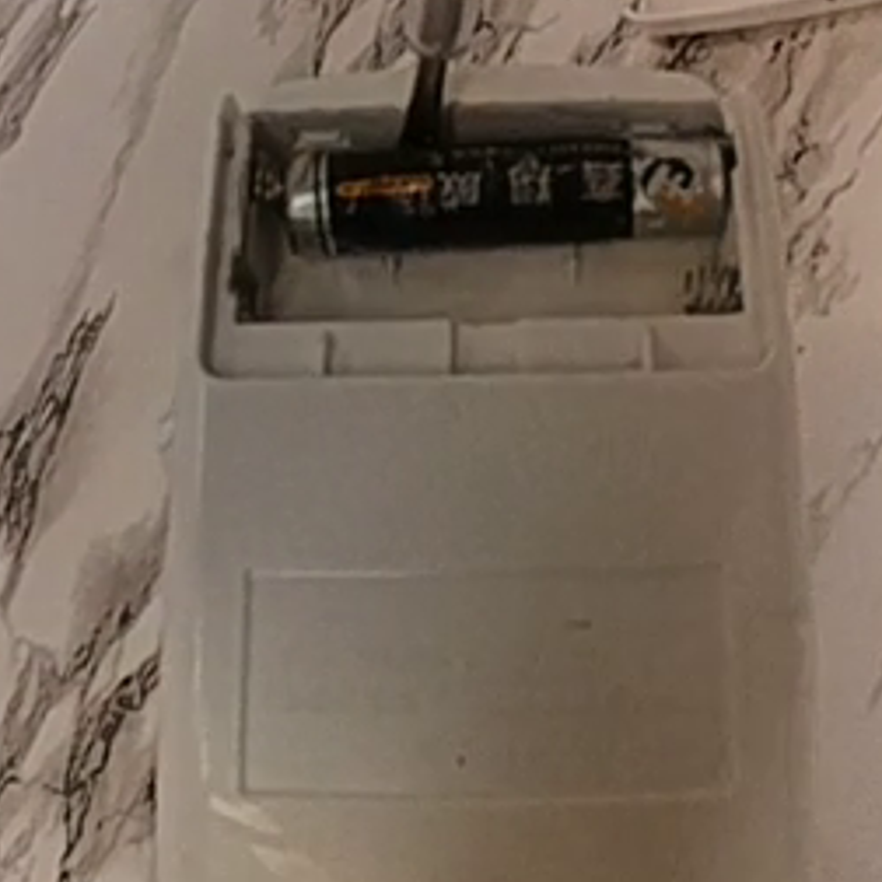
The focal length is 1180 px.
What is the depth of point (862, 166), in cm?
16.3
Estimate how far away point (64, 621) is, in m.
0.231
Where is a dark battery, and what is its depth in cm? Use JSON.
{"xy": [488, 197], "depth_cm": 10.9}
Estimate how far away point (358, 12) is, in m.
0.249
